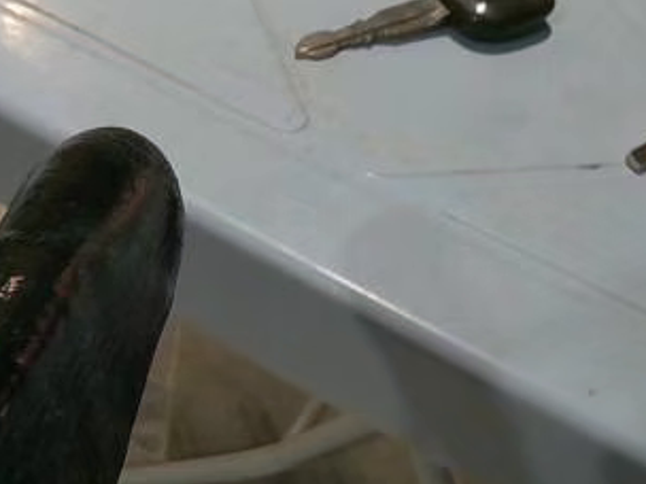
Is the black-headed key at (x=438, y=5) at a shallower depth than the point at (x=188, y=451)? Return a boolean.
true
